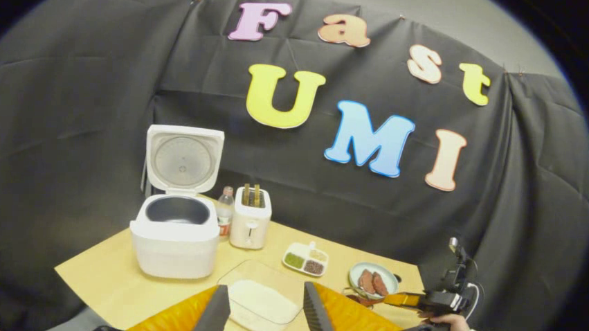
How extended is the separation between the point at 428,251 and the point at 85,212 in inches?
69.39

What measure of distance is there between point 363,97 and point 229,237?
0.876 m

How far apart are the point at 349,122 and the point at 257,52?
1.944 ft

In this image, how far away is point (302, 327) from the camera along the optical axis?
1.513ft

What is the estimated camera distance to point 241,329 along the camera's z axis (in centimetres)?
40.1

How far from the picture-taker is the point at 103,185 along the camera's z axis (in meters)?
0.779

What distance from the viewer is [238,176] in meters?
1.075

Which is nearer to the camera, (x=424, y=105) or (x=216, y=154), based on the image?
(x=216, y=154)

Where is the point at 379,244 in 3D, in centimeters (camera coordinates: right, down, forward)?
(44.7, 43.6, 100.2)

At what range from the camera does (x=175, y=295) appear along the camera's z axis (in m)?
0.447

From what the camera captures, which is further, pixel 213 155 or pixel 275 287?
pixel 213 155

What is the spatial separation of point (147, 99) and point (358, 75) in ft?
3.491

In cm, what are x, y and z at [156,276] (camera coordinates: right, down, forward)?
(-41.2, 37.0, 48.5)

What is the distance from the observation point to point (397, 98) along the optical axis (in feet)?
2.866

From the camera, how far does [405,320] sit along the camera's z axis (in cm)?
50.4

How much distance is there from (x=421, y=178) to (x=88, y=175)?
5.084ft

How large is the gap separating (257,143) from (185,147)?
0.413m

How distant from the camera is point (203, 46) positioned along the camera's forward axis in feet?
3.199

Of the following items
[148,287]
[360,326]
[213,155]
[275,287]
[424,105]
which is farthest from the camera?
[424,105]

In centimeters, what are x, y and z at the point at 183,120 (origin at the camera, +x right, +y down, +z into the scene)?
(-57.6, -28.8, 104.9)

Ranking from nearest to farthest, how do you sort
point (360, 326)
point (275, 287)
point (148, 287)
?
point (360, 326)
point (148, 287)
point (275, 287)

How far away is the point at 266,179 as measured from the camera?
1055 mm

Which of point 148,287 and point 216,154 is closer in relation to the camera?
point 148,287
